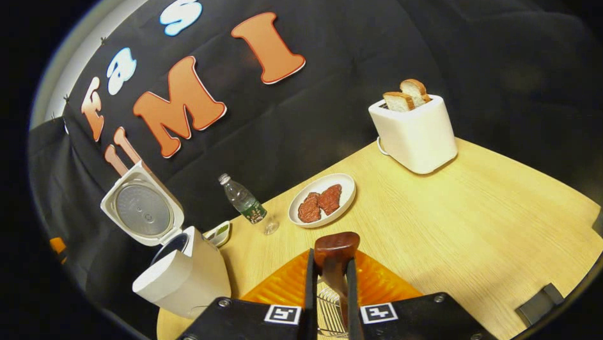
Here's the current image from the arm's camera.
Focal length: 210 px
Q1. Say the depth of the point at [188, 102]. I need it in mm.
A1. 618mm

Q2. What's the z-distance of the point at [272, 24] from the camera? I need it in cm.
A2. 51.4cm

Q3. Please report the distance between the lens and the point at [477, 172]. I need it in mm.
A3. 292mm

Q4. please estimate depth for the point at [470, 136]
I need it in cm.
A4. 57.3cm

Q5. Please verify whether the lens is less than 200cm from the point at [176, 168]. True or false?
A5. true

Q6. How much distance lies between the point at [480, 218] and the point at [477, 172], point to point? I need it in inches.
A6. 5.0in

